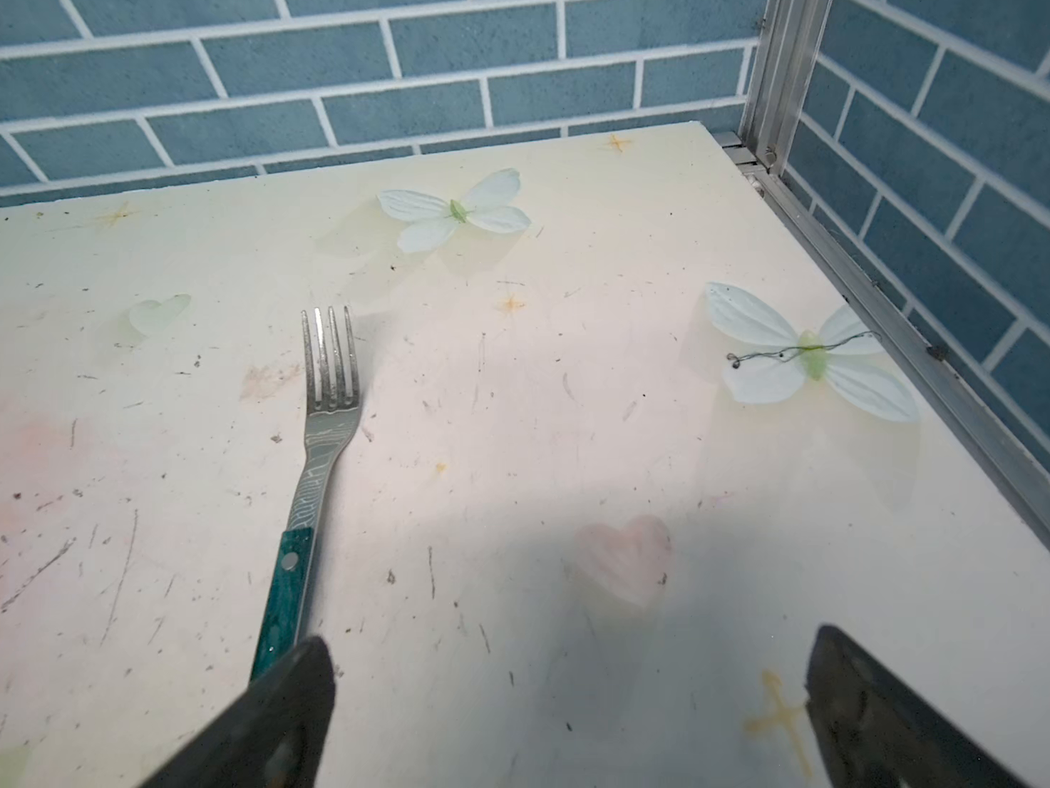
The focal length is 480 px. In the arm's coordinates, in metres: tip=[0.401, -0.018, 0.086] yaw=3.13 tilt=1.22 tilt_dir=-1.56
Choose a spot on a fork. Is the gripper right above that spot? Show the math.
Fork: at (334, 397)
Spot straight below the gripper: (570, 732)
Offset right in the picture ≈ -0.112 m
Offset up in the picture ≈ 0.127 m
Picture right, in the arm's axes = (cos(yaw), sin(yaw)) = (cos(3.13), sin(3.13)) = (-1.000, 0.012)
Picture up, in the arm's axes = (-sin(yaw), cos(yaw)) = (-0.012, -1.000)
Move = offset right × picture right + offset up × picture up = -0.112 × (-1.000, 0.012) + 0.127 × (-0.012, -1.000) = (0.110, -0.128) m
New position = tip + move = (0.401, -0.018) + (0.110, -0.128) = (0.511, -0.146) m
Distance to move = √(0.110² + (-0.128)²) = 0.169 m
Lined up (within 0.02 m)? 0.169 ≥ 0.02, so no
